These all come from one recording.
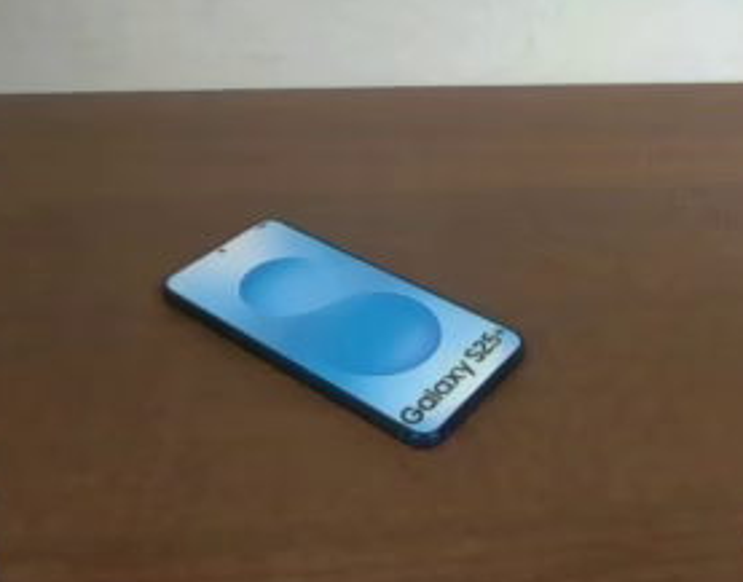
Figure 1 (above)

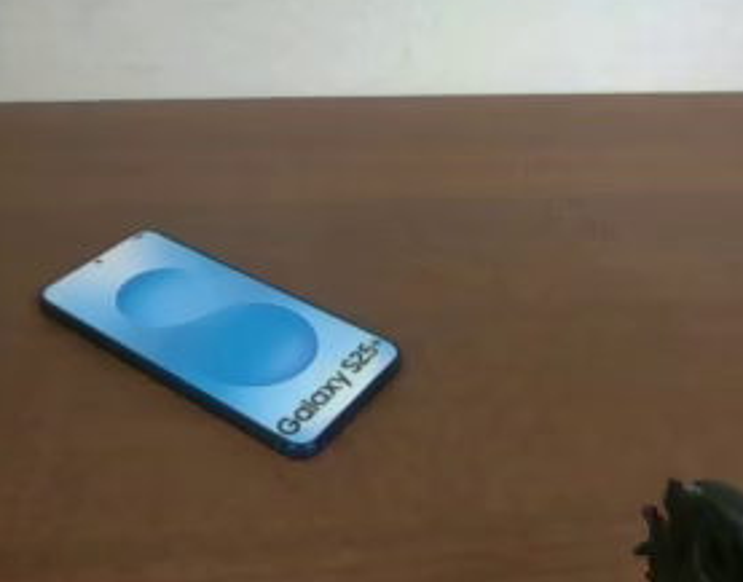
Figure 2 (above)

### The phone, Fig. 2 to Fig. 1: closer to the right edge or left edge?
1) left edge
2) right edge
2) right edge

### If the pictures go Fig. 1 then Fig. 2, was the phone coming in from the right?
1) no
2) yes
2) yes

